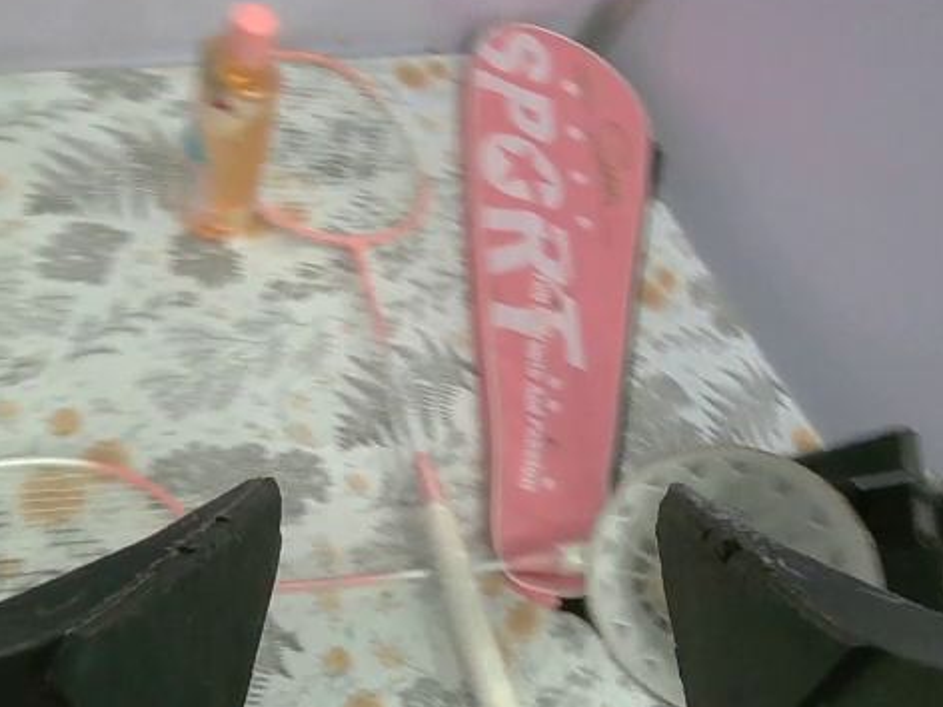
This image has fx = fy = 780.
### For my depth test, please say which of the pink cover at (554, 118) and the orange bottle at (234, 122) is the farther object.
pink cover

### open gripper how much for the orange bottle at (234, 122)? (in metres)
0.053

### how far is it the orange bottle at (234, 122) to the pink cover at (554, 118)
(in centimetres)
45.7

